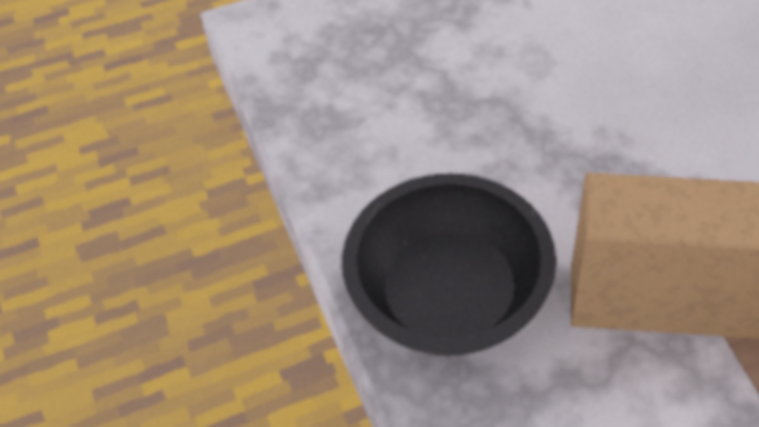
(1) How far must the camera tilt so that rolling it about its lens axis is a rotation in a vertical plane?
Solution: 53°
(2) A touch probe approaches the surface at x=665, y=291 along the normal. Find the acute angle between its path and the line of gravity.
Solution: 90°
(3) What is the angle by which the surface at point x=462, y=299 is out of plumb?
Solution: 90°
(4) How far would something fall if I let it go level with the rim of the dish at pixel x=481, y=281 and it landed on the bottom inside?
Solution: 0.6 in
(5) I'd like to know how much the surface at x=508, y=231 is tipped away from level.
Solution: 61°
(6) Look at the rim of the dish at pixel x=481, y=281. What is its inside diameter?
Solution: 2.2 in
